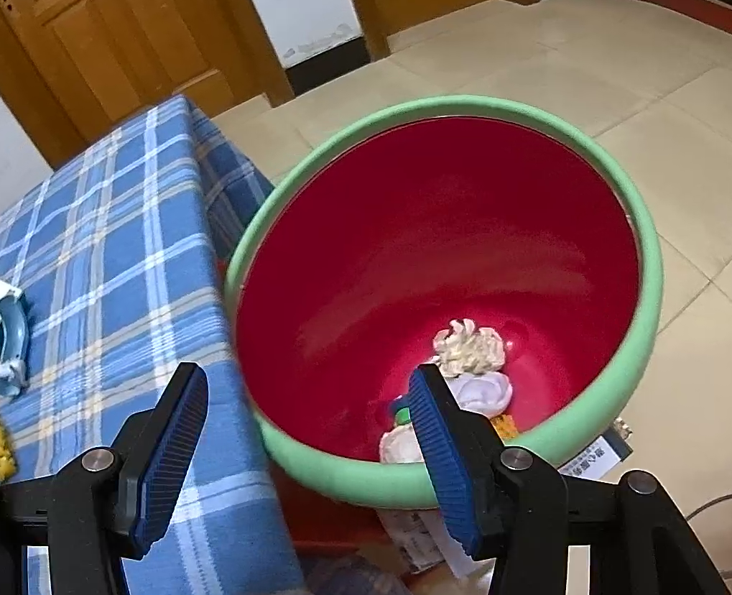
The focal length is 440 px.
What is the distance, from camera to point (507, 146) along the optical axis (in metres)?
0.267

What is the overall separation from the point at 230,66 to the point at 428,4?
3.155ft

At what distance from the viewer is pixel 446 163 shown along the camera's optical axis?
0.300 meters

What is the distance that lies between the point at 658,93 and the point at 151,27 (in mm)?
1817

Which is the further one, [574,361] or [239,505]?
[574,361]

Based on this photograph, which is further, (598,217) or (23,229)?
(23,229)

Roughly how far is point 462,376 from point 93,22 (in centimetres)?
175.9

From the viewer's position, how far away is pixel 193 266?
226mm

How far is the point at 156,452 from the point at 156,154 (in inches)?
12.65

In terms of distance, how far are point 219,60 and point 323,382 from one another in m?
1.658

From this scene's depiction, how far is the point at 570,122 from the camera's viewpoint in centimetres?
108.1

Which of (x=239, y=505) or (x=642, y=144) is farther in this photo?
(x=642, y=144)

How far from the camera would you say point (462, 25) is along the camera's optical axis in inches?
65.30

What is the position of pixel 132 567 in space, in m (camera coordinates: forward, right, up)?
(0.130, -0.084, -0.107)

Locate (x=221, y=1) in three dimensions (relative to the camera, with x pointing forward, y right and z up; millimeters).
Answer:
(1332, -517, 1109)

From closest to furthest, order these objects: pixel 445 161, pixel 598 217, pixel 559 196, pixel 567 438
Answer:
pixel 567 438 → pixel 598 217 → pixel 559 196 → pixel 445 161

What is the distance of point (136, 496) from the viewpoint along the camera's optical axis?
0.066 meters

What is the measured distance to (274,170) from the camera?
4.283ft

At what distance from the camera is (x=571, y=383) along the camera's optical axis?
352mm

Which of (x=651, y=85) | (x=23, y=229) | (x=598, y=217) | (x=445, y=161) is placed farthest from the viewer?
(x=651, y=85)

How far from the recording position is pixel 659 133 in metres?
0.961

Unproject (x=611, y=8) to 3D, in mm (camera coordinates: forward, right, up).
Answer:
(1495, 1189, 1268)

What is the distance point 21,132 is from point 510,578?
5.879 ft
